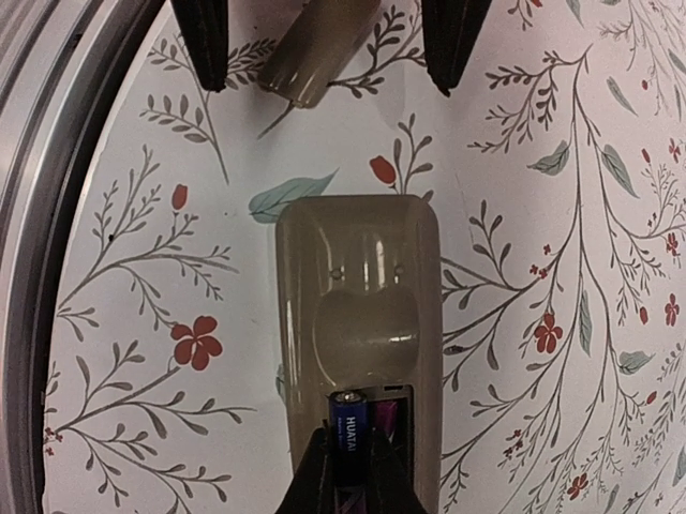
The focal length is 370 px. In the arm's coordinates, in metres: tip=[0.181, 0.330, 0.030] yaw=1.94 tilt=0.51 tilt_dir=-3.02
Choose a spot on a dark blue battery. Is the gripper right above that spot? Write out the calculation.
Dark blue battery: pixel (348, 406)
Spot straight below the gripper: (349, 441)
Error right in the image: about -0.002 m
Error up in the image: about 0.015 m
Image right, in the arm's axes = (cos(yaw), sin(yaw)) = (cos(1.94), sin(1.94)) = (-0.361, 0.933)
Image up, in the arm's axes = (-sin(yaw), cos(yaw)) = (-0.933, -0.361)
Move = error right * image right + error up * image up = -0.002 * (-0.361, 0.933) + 0.015 * (-0.933, -0.361) = (-0.013, -0.007) m
Goal = tip + move = (0.181, 0.330) + (-0.013, -0.007) = (0.168, 0.323) m
Distance to move = sqrt((-0.013)^2 + (-0.007)^2) = 0.015 m
Lined up (within 0.02 m)? 0.015 < 0.02, so yes
